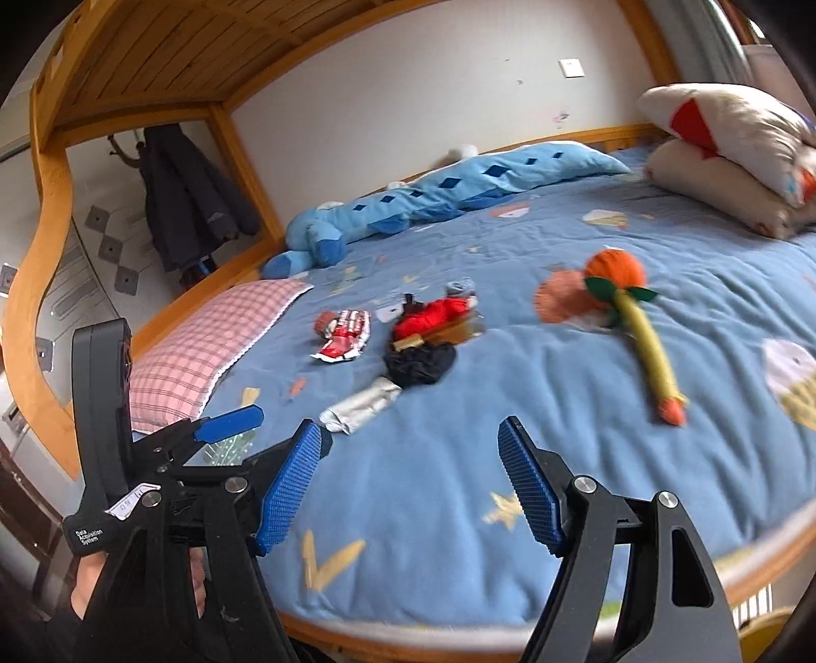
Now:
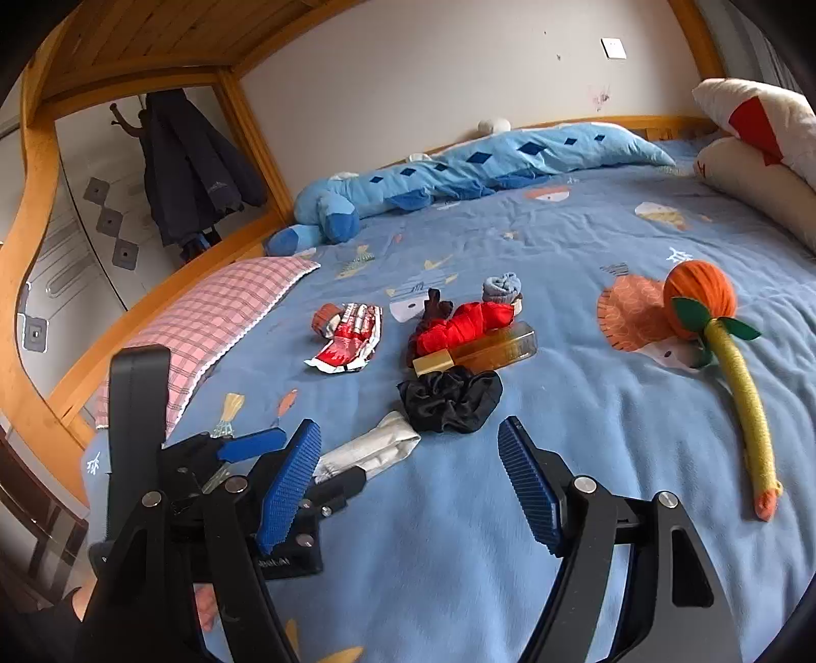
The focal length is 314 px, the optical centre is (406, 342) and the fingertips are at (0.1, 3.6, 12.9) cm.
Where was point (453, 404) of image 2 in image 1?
[422, 363]
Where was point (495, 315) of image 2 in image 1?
[453, 307]
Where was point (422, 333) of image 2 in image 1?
[399, 324]
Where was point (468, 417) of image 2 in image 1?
[432, 371]
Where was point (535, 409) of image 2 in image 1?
[480, 364]
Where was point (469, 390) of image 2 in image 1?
[433, 355]
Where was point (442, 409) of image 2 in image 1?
[414, 366]
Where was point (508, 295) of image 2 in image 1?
[463, 292]
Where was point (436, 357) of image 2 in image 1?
[410, 338]
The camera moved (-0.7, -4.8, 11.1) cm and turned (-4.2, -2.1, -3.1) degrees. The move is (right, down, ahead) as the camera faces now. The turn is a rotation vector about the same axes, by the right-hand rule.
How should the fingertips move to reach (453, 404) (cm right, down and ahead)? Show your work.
Match in image 1: (422, 363)
Lens distortion: small
Corrected for the turn = (422, 363) rotated by (4.2, 2.1, 3.1) degrees = (433, 341)
Disparity in y = 341 - 404 = -63 px
Pixels from centre = 341 - 342 = -1 px
Depth = (focal length * move down - pixels from centre * move ahead) / disparity = (314 * (-4.8) - (-1) * 11.1) / (-63) = (-1507.2 - (-11.1)) / (-63) = -1496.1 / (-63) = 23.7 cm
Right of the camera = (x - centre x) * depth / focal length = (453 - 406) * 23.7 / 314 = 3.5 cm
Down from the camera = (y - centre y) * depth / focal length = (404 - 342) * 23.7 / 314 = 4.7 cm
From the fingertips = (right, down, depth) - fingertips = (3.5, 4.7, 23.7) - (0.1, 3.6, 12.9) = (3.4, 1.1, 10.8) cm
If I closed now, would that point be between the fingertips? no
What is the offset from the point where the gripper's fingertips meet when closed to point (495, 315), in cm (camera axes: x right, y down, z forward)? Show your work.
Match in image 1: (453, 307)
Lens distortion: small
Corrected for the turn = (453, 307) rotated by (4.2, 2.1, 3.1) degrees = (468, 286)
Disparity in y = 286 - 315 = -29 px
Pixels from centre = 286 - 342 = -56 px
Depth = (focal length * move down - pixels from centre * move ahead) / disparity = (314 * (-4.8) - (-56) * 11.1) / (-29) = (-1507.2 - (-621.6)) / (-29) = -885.6 / (-29) = 30.5 cm
Right of the camera: about 8.9 cm
Down from the camera: about -2.7 cm
From the fingertips = (right, down, depth) - fingertips = (8.9, -2.7, 30.5) - (0.1, 3.6, 12.9) = (8.8, -6.3, 17.6) cm
If I closed now, would that point be between the fingertips? no
